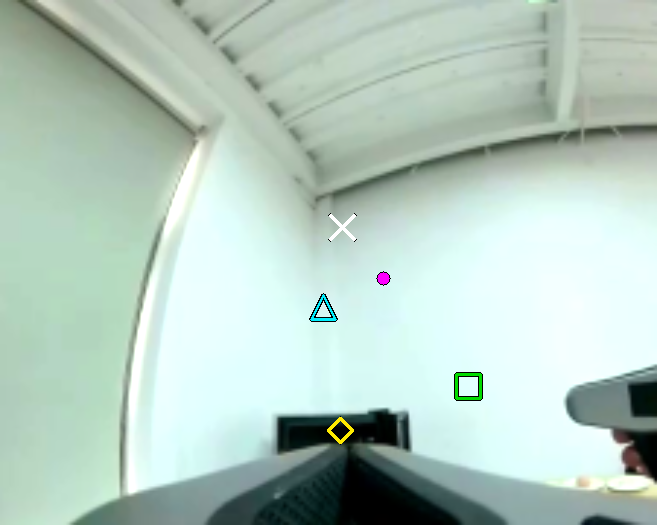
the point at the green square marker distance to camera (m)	1.21
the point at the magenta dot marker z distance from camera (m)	1.79
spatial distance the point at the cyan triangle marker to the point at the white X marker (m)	0.72
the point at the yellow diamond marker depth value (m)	0.82
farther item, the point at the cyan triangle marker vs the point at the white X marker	point at the white X marker
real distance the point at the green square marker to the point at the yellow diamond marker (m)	0.86
